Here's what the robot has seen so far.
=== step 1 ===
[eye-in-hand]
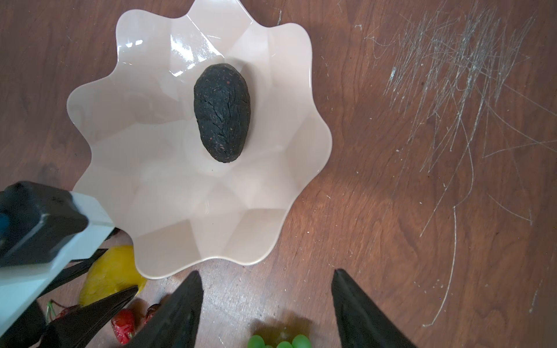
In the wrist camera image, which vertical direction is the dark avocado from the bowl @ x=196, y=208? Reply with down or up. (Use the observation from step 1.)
up
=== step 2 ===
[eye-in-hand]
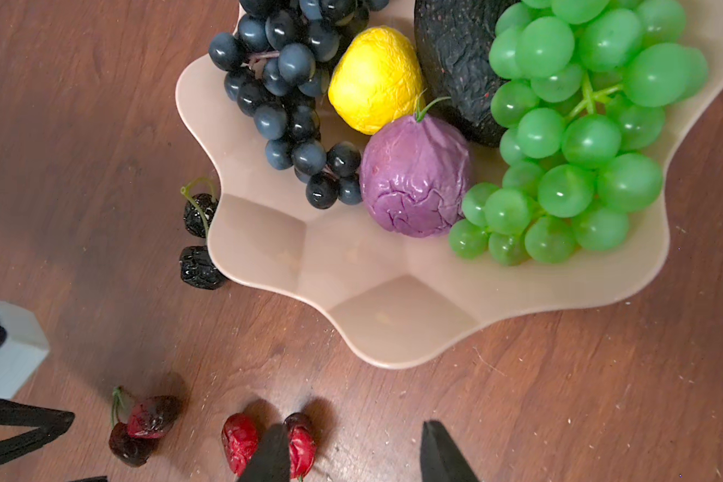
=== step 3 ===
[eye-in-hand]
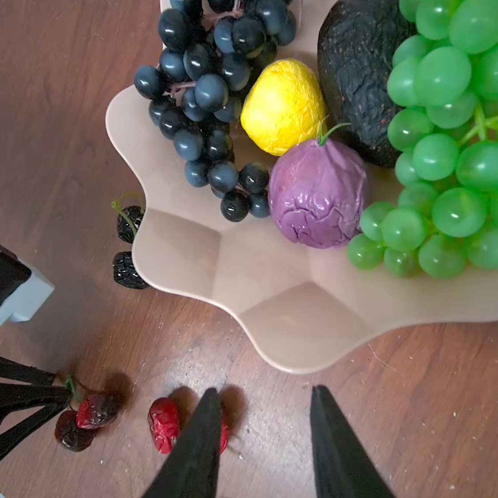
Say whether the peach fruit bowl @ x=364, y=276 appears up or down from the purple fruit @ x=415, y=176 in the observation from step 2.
down
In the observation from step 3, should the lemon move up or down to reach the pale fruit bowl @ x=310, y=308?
down
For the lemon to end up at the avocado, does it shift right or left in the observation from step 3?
right
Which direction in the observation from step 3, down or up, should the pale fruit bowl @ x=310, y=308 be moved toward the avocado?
up
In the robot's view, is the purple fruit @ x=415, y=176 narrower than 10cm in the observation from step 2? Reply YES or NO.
YES
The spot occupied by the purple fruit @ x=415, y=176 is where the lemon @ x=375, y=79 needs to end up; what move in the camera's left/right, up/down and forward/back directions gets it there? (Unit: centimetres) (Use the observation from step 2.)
right 1.7cm, down 4.9cm, back 2.0cm
